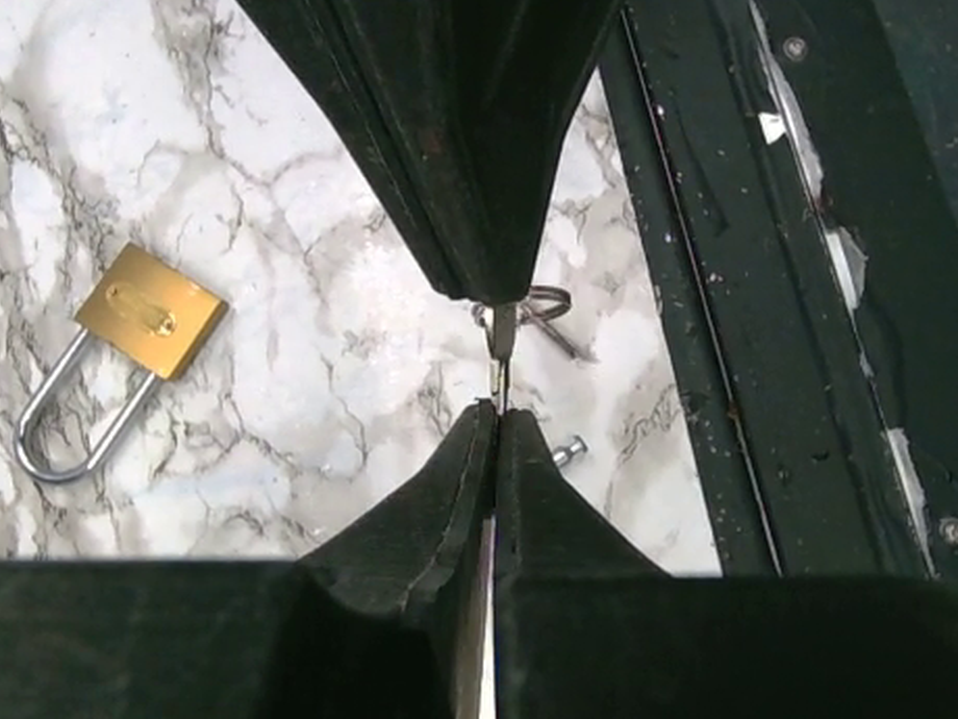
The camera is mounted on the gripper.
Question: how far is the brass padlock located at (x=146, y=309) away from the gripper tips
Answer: Something like 28.9 cm.

